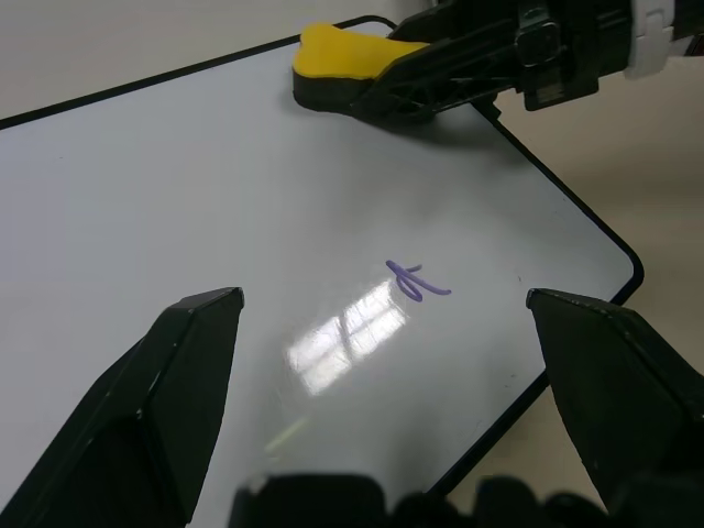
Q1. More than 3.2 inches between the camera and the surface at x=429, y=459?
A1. Yes.

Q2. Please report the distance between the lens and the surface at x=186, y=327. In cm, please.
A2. Looks like 7.2 centimetres.

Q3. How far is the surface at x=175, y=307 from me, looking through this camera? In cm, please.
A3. 7.8 centimetres.

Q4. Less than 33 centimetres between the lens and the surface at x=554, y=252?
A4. Yes.

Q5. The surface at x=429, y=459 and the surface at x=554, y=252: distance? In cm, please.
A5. Just about 10.2 centimetres.

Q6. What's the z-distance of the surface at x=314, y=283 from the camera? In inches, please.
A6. Depth: 6.2 inches.

